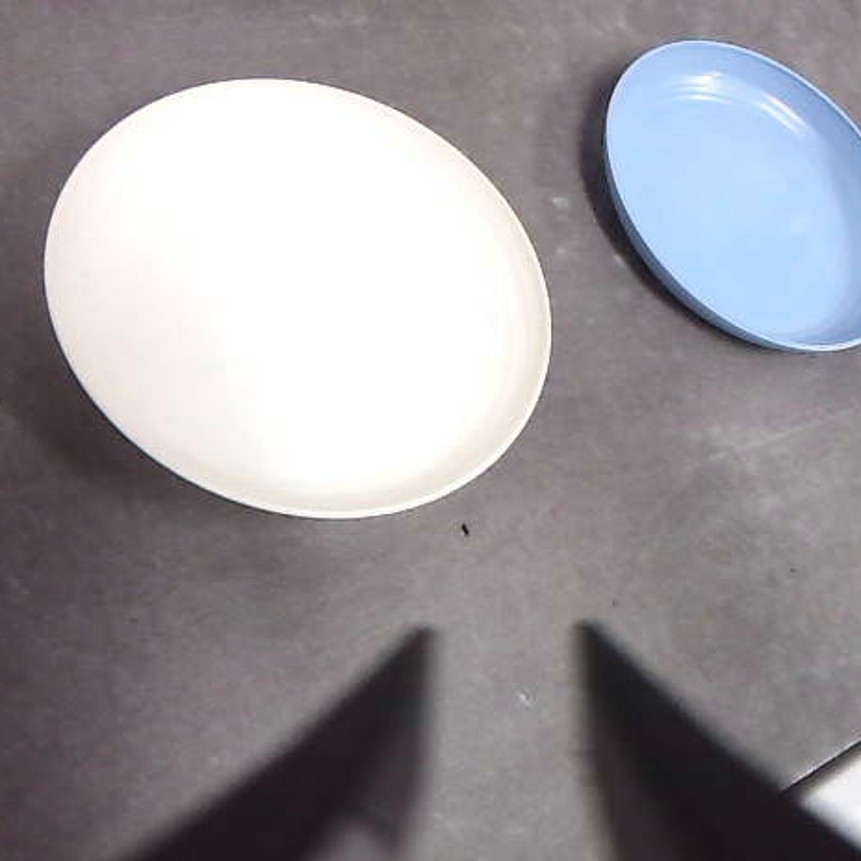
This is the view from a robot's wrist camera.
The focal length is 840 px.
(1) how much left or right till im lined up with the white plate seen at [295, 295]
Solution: 9.2 centimetres left
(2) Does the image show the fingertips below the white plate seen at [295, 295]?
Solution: yes
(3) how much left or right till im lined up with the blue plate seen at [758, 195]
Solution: 14.5 centimetres right
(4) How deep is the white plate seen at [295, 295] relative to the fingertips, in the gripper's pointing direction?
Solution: roughly 25.7 centimetres
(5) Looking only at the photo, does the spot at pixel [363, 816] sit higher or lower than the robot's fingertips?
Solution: lower
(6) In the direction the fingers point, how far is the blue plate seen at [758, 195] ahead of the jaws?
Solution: roughly 41.0 centimetres
